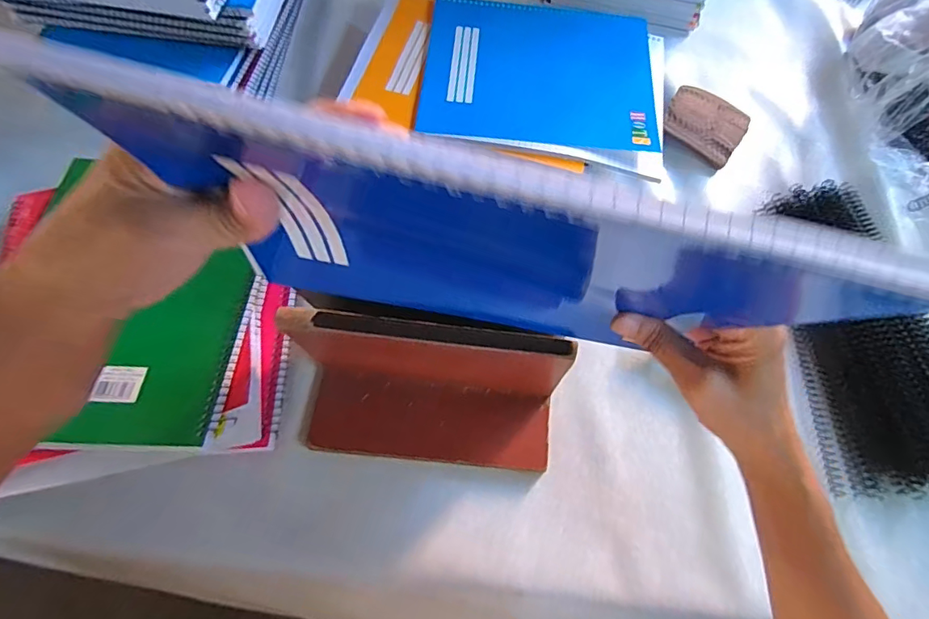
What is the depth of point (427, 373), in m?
0.327
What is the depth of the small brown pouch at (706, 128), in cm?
57.9
